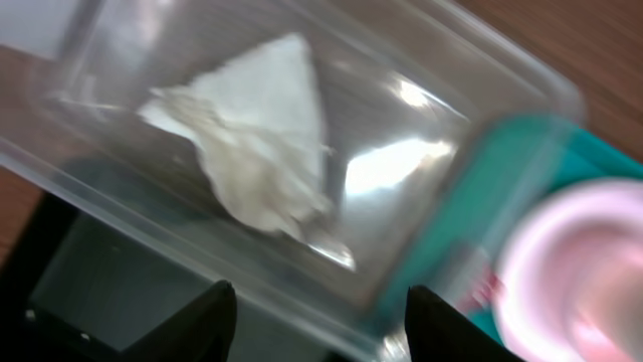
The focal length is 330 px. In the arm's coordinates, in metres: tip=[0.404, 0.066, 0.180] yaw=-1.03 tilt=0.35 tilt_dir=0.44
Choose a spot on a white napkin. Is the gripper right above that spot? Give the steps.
White napkin: at (246, 110)
Going straight down, the gripper lands at: (314, 205)
Error right in the picture: about -0.049 m
Error up in the picture: about 0.069 m
Picture right, in the arm's axes = (cos(yaw), sin(yaw)) = (cos(-1.03), sin(-1.03)) = (0.515, -0.857)
Picture up, in the arm's axes = (-sin(yaw), cos(yaw)) = (0.857, 0.515)
Move = error right * picture right + error up * picture up = -0.049 * (0.515, -0.857) + 0.069 * (0.857, 0.515) = (0.034, 0.078) m
Target = tip + move = (0.404, 0.066) + (0.034, 0.078) = (0.438, 0.144) m
Distance to move = sqrt(0.034^2 + 0.078^2) = 0.085 m
Lined up (within 0.02 m)? 0.085 >= 0.02, so no
